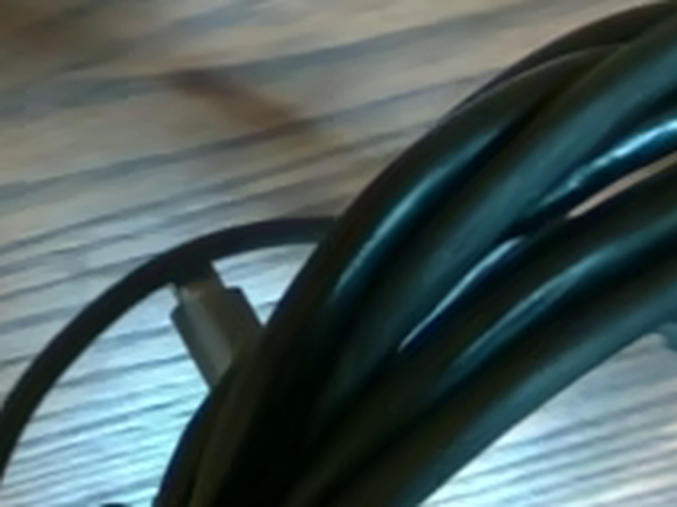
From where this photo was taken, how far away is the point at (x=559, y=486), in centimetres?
20.4 centimetres
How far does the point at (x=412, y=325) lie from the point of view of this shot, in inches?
3.2 inches
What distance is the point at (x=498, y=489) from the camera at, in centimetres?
20.1 centimetres
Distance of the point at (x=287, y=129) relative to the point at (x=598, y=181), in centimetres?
8.7 centimetres
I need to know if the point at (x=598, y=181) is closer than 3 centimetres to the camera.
nope
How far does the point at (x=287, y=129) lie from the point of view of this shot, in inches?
6.4 inches
